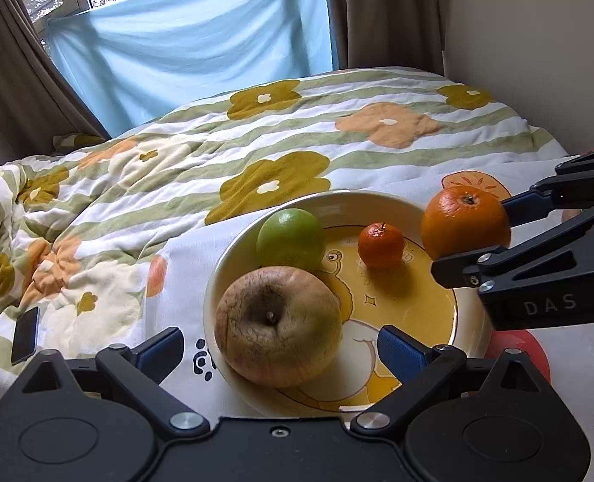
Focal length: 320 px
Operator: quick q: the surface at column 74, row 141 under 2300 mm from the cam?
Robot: yes
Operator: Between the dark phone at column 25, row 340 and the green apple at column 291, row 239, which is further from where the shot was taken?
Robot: the dark phone
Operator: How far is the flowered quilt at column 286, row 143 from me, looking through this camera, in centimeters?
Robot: 76.2 cm
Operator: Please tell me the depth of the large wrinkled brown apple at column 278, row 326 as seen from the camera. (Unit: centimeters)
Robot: 15.6 cm
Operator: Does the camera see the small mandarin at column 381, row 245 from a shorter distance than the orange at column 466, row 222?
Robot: no
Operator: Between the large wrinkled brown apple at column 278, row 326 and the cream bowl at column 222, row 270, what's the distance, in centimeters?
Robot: 8.8 cm
